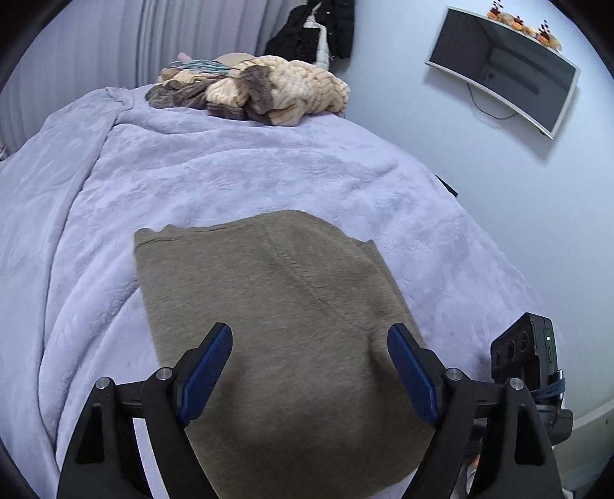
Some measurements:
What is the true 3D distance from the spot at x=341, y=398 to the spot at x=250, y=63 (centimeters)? 65.6 cm
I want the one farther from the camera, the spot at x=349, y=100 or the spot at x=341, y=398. the spot at x=349, y=100
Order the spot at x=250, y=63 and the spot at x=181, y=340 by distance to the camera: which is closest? the spot at x=181, y=340
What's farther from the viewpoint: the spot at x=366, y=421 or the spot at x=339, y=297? the spot at x=339, y=297
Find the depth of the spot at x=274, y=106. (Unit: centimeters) 44.5 cm
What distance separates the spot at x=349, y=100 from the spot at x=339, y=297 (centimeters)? 170.9 cm
